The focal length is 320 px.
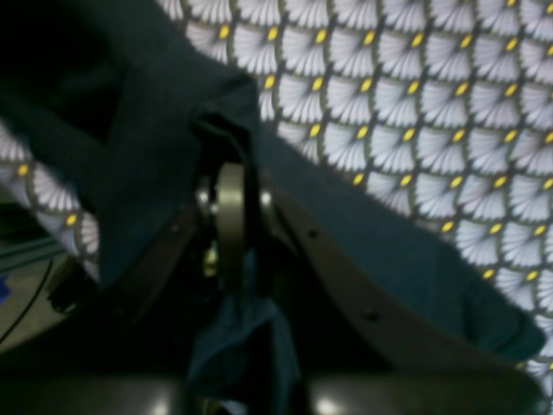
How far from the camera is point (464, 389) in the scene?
41mm

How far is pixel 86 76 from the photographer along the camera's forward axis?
5.72 inches

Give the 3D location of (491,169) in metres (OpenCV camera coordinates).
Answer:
(0.123, -0.022, 0.195)

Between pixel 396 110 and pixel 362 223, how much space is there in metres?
0.07

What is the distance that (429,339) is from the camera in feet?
0.18

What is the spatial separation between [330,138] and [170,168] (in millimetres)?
93

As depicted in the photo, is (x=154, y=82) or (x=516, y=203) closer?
(x=154, y=82)

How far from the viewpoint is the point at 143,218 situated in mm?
142

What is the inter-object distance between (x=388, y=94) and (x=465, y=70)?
0.154 feet

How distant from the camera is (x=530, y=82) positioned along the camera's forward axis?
195 mm

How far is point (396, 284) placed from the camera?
165mm

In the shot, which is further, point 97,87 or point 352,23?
point 352,23

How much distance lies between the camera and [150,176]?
0.470 feet

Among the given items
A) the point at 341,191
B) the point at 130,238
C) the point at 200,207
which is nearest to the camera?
the point at 200,207

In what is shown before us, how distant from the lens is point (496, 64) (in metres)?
0.19

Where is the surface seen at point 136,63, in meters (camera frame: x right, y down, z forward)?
(-0.067, -0.070, 0.146)

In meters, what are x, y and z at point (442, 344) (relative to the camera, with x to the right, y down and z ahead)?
(0.027, 0.023, 0.055)

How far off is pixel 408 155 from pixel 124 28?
16.4 cm

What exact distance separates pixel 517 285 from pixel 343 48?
0.17 m

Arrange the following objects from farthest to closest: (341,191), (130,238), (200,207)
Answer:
(341,191) > (130,238) > (200,207)

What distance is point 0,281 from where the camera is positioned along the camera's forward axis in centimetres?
29.7

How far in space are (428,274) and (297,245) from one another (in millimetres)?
119

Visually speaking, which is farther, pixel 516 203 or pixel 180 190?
pixel 516 203
